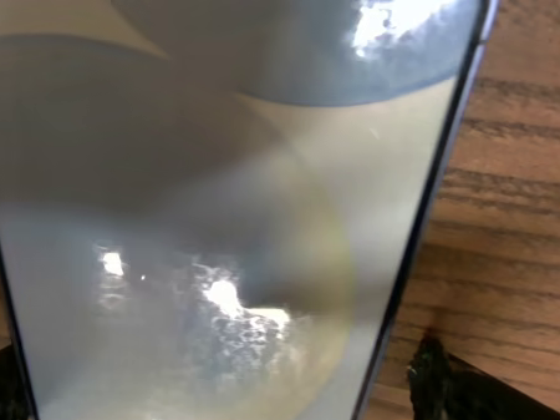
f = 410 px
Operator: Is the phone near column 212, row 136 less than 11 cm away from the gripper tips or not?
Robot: Yep
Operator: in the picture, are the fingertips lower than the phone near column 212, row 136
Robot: Yep
